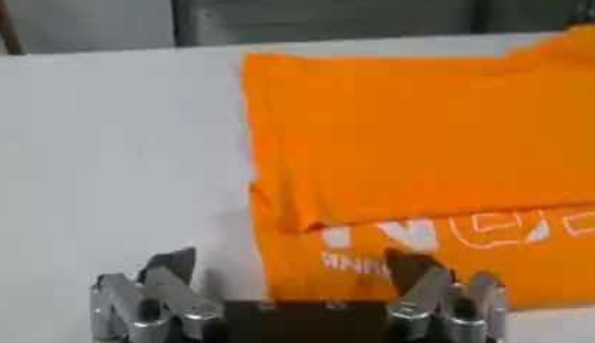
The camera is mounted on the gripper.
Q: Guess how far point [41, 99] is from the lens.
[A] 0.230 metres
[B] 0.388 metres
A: B
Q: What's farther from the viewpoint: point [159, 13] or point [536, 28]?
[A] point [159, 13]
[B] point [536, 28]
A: A
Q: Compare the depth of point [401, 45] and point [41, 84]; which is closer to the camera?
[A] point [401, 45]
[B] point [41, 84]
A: B
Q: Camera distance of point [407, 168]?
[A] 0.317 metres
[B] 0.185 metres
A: A
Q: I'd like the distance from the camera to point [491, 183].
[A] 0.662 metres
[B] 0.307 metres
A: B
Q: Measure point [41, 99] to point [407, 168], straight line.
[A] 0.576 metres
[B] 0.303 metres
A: B
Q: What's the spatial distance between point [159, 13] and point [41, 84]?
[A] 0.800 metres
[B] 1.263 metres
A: B
